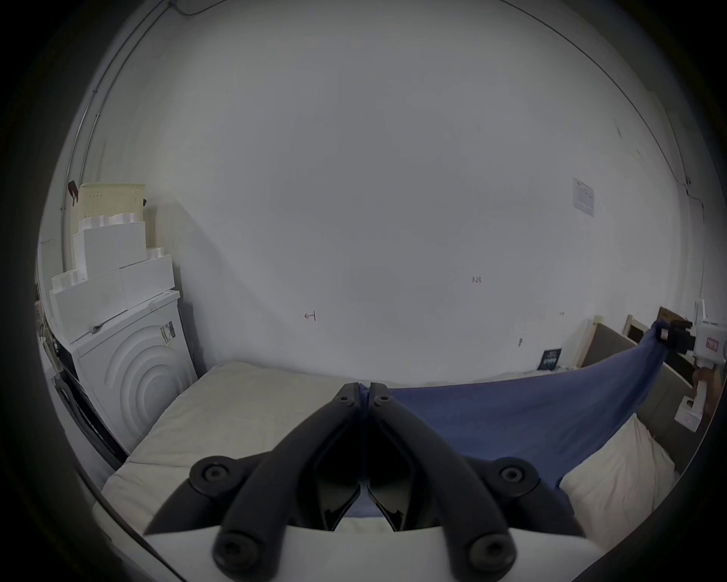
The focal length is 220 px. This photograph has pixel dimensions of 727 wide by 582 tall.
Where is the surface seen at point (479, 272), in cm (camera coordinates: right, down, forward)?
(45.1, -7.8, 76.7)

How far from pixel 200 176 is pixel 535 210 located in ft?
4.79

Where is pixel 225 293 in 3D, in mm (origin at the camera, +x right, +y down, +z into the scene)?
(-613, 8, 822)

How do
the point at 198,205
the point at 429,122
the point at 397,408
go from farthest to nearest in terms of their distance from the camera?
the point at 198,205, the point at 429,122, the point at 397,408

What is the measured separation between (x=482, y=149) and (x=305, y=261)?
82.1 centimetres

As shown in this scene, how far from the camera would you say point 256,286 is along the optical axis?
2.655 ft

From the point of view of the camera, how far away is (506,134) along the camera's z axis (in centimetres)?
60.0

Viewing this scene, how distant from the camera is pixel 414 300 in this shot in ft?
2.64

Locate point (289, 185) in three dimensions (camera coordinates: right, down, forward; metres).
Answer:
(-0.276, -0.391, 0.700)

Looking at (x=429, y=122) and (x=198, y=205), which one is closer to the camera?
(x=429, y=122)

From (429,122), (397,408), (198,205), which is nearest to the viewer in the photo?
(397,408)

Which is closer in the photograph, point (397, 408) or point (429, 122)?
point (397, 408)

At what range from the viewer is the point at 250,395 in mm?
672

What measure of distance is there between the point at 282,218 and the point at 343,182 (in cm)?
26.1

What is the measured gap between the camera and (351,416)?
0.08 meters

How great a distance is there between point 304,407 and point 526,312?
3.334ft

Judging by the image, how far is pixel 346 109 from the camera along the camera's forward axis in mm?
613

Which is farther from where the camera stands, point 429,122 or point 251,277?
point 251,277

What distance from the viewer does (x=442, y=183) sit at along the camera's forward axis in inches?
26.90

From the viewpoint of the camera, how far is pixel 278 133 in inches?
25.22

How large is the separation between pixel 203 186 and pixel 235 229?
28.5 centimetres

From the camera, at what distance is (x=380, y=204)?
2.341 ft

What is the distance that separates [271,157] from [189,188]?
446 millimetres
